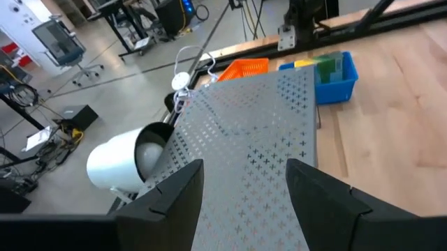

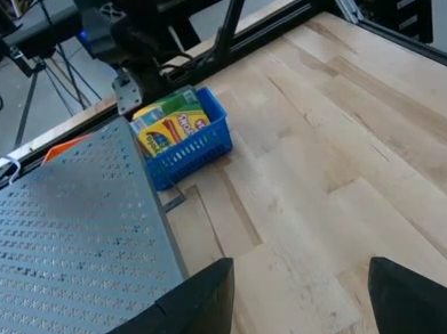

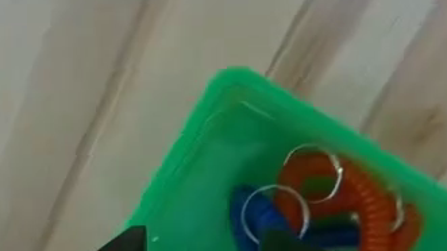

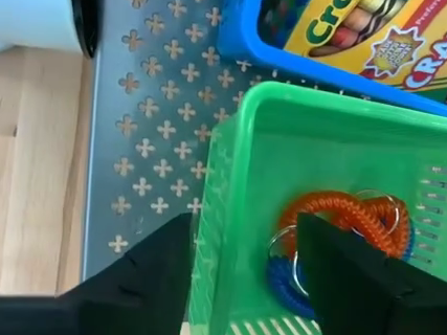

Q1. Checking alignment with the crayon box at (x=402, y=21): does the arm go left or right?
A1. right

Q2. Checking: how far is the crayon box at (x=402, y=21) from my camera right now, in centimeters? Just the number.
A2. 12.4

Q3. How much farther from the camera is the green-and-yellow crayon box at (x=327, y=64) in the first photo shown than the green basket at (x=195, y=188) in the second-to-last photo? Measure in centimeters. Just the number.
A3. 28.6

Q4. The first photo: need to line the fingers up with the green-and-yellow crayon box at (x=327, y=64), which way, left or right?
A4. right

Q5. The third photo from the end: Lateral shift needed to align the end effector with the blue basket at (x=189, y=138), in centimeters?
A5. left: 11.6

